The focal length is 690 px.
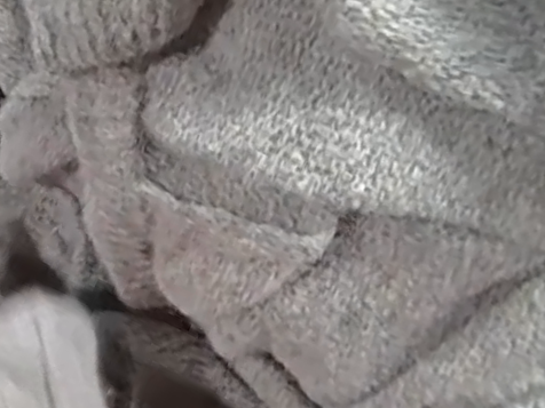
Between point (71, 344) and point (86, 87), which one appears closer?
point (86, 87)

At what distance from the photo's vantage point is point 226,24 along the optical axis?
0.955 ft

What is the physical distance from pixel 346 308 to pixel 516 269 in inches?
2.73

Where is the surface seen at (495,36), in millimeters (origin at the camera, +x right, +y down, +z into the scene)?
(77, -61, 259)

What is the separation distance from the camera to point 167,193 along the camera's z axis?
30.8cm

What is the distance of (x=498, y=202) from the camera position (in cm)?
28.5

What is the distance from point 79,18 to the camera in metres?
0.28

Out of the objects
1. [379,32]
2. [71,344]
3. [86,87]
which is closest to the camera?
[379,32]

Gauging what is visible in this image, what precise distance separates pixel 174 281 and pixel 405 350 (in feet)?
0.35

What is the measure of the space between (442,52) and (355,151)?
47 mm

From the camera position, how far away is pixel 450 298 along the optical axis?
12.69 inches

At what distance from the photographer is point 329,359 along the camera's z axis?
1.118 feet

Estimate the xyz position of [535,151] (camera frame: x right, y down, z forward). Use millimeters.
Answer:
(95, -21, 280)

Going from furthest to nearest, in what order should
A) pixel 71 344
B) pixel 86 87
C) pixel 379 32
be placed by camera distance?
pixel 71 344 → pixel 86 87 → pixel 379 32

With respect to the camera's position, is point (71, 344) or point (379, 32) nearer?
point (379, 32)

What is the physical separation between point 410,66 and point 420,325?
12.5 cm

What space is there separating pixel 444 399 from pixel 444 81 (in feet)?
0.49

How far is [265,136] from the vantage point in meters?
0.27

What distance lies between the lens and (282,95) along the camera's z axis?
0.27 metres

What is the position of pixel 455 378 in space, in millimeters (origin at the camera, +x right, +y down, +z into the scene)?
(74, 71, 329)

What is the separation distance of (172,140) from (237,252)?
0.178ft

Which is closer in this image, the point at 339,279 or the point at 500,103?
the point at 500,103

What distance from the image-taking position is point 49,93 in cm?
32.2
